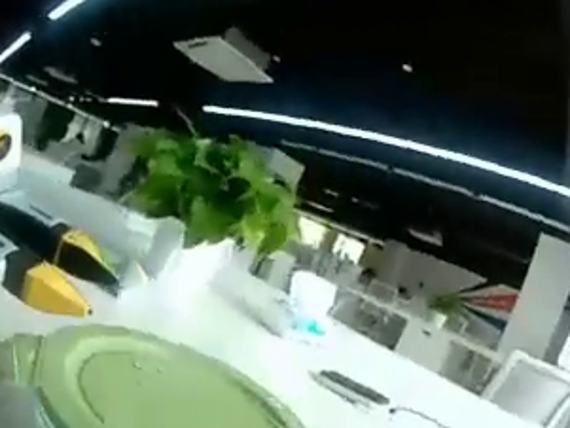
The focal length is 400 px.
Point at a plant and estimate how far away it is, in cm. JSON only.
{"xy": [211, 184], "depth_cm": 68.7}
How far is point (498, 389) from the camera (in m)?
1.458
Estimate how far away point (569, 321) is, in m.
4.501
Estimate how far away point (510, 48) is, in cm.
214.5
